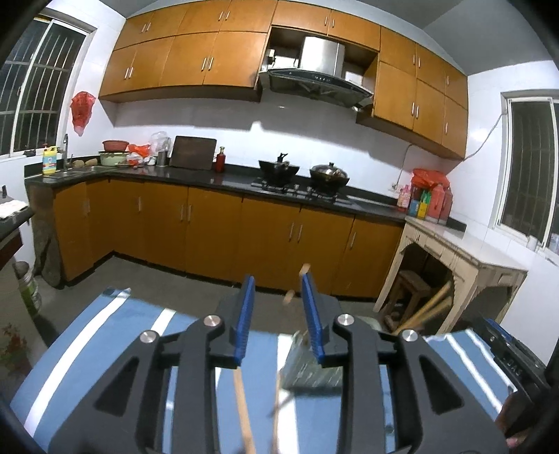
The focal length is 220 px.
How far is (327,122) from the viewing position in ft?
5.675

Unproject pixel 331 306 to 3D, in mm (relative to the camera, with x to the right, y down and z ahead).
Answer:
(24, 35, 90)

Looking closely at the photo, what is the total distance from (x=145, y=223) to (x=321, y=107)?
1.781 metres

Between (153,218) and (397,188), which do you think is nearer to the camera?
(153,218)

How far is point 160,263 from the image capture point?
1.528 metres

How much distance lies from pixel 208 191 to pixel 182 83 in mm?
951

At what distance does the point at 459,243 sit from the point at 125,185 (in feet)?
7.365

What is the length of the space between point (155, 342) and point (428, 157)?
8.260ft

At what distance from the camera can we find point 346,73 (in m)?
1.571

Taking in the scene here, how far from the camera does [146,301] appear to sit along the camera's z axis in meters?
1.177

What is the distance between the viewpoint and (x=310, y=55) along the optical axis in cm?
126.8

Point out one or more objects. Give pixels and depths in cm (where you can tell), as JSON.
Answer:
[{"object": "pale stone side table", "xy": [465, 255]}, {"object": "perforated metal utensil holder", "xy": [304, 365], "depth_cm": 26.0}]

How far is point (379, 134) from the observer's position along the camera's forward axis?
174.6 centimetres

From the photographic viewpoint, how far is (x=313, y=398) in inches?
11.08

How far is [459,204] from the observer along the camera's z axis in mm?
1524

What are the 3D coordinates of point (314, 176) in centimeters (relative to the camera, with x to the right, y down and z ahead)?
(27.3, -39.2, 158.3)

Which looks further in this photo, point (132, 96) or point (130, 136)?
point (130, 136)

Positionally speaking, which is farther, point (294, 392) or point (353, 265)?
point (353, 265)
